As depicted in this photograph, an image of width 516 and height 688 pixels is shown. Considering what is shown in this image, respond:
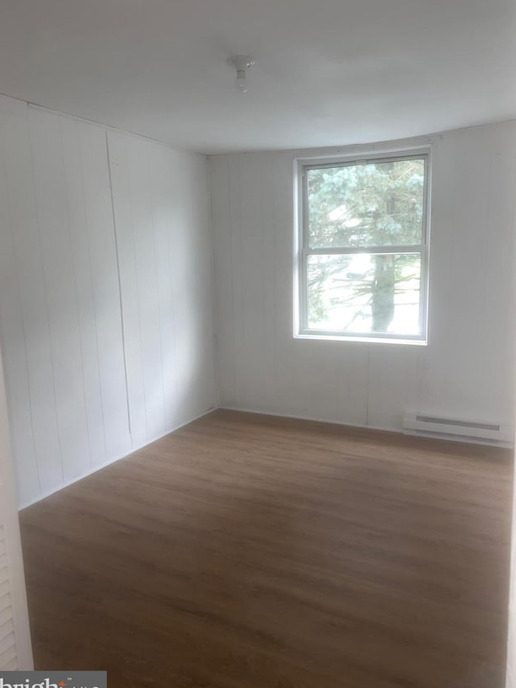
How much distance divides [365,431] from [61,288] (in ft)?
8.75

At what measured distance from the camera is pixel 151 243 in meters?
4.06

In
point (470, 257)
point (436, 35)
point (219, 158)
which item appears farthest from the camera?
point (219, 158)

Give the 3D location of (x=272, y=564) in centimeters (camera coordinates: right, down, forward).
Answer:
(7, 108, 250)

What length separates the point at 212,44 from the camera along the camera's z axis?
2.24 metres

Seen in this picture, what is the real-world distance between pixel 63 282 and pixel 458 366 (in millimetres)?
2979

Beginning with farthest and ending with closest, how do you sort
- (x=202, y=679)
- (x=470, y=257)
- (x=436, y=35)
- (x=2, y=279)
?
(x=470, y=257)
(x=2, y=279)
(x=436, y=35)
(x=202, y=679)

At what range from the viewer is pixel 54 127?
318 cm

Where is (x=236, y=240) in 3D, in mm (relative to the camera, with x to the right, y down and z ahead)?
(-199, -958, 4765)

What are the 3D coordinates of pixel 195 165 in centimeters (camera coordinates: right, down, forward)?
(-56, -159, 457)

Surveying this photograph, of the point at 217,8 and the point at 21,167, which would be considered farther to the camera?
the point at 21,167

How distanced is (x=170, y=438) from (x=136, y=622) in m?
2.20

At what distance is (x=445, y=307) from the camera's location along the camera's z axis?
402cm

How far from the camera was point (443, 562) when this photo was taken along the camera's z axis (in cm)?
248

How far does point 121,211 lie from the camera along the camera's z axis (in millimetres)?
3745

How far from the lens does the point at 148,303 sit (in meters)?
4.07

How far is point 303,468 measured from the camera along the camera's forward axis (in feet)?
11.9

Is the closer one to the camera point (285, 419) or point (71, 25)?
point (71, 25)

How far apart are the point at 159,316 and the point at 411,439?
228 centimetres

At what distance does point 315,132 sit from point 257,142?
1.81 feet

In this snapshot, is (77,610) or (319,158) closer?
(77,610)

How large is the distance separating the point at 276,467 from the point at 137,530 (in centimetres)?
115

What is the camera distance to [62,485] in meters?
3.38
